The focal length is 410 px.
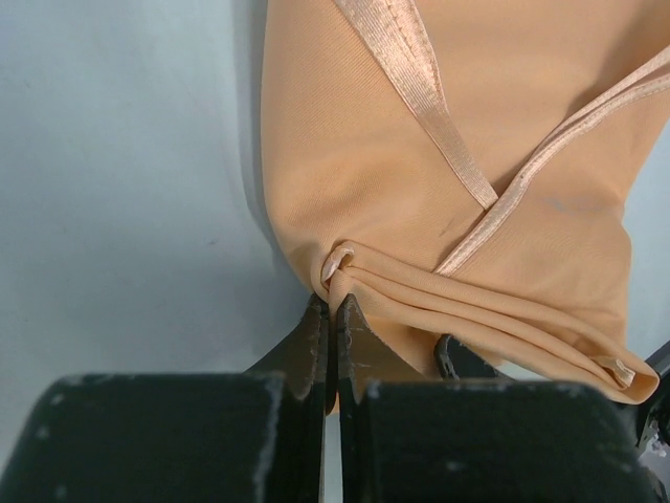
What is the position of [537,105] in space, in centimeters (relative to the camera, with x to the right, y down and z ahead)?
(9.0, -6.8, 18.4)

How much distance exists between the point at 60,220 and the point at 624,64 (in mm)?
253

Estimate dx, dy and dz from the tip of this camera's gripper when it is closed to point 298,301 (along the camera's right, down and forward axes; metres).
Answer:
(-0.013, -0.001, 0.000)

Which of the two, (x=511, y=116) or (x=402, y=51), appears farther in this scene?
(x=511, y=116)

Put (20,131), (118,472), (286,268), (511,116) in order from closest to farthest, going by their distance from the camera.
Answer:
(118,472) → (20,131) → (286,268) → (511,116)

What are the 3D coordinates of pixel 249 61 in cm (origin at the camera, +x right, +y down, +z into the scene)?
(-2.5, -5.4, 11.3)

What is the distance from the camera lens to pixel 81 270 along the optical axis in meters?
0.108

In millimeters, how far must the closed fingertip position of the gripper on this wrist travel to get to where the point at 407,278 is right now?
33

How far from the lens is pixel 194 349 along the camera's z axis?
133mm

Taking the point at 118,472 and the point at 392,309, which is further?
the point at 392,309

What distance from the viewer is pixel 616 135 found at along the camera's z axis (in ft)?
0.703

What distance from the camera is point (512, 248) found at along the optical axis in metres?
0.187

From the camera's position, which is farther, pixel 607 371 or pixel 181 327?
pixel 607 371

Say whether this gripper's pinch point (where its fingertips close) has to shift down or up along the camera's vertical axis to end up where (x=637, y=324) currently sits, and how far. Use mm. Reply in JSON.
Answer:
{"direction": "down", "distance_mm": 41}

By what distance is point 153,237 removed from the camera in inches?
4.52

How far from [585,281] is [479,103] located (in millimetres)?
113

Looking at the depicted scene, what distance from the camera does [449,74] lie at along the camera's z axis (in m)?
0.153

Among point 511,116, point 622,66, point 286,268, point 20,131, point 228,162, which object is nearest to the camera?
point 20,131

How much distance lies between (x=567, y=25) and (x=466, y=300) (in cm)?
12.8

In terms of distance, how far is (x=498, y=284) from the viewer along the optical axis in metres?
0.189

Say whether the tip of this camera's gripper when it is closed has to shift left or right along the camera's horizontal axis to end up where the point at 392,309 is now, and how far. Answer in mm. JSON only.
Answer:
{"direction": "right", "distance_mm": 23}

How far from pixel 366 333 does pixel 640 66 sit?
0.692 ft

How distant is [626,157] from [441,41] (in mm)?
148

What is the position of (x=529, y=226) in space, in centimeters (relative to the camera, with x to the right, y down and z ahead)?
(8.9, -1.3, 19.1)

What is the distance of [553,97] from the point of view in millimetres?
188

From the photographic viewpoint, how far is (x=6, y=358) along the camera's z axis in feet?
0.346

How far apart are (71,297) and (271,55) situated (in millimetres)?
86
